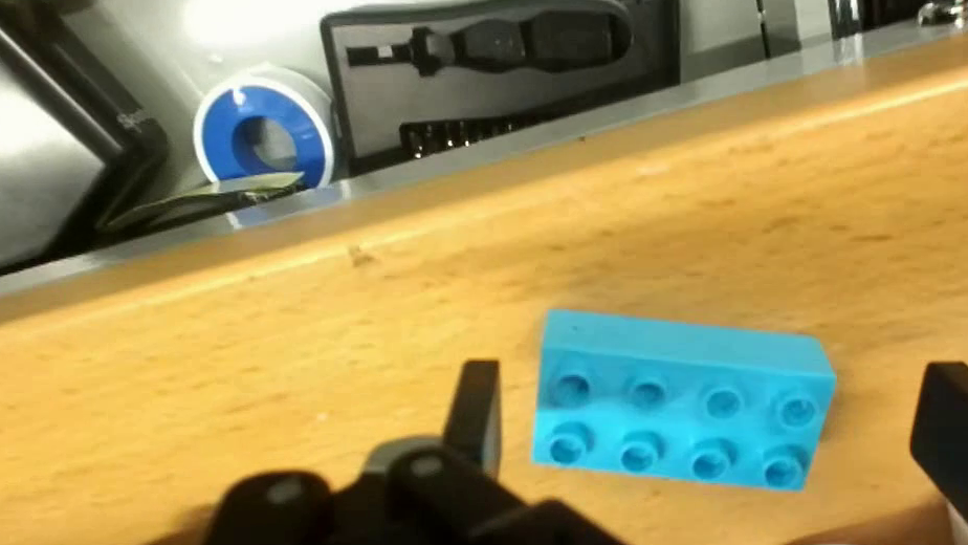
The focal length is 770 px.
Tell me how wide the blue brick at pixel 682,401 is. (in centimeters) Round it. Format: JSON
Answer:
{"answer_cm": 4}
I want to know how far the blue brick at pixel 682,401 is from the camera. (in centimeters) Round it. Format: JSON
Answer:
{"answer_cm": 18}
